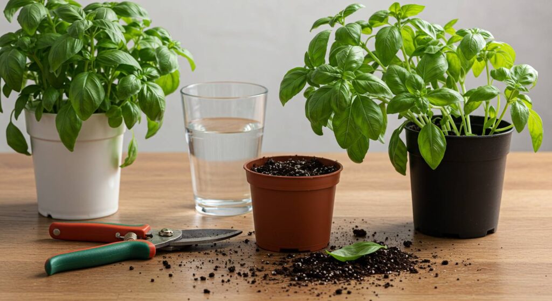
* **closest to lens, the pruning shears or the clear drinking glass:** The pruning shears
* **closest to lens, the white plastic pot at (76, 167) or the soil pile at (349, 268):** The soil pile
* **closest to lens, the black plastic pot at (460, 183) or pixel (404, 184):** The black plastic pot at (460, 183)
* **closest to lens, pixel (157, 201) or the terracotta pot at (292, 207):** The terracotta pot at (292, 207)
